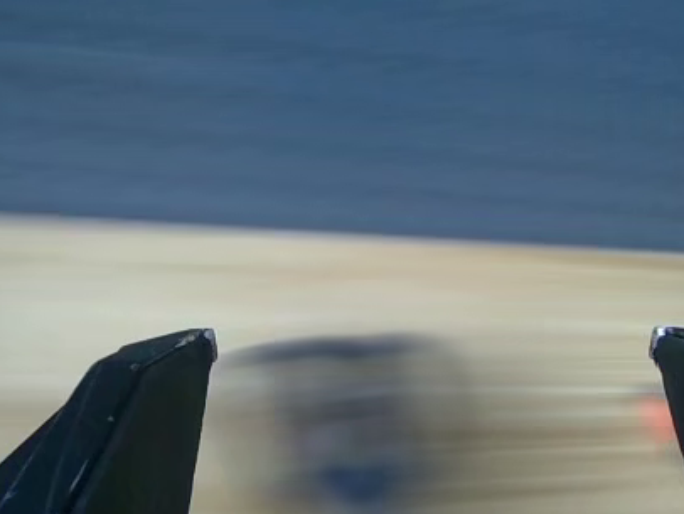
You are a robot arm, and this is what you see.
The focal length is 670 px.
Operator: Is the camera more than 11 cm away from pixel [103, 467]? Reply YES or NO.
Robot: NO
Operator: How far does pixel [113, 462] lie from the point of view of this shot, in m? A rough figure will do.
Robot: 0.07 m
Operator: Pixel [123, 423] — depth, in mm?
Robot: 72 mm
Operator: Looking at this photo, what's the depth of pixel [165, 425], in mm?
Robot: 84 mm
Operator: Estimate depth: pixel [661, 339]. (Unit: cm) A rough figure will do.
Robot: 10 cm
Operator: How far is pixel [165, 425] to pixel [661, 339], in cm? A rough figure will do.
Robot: 8 cm
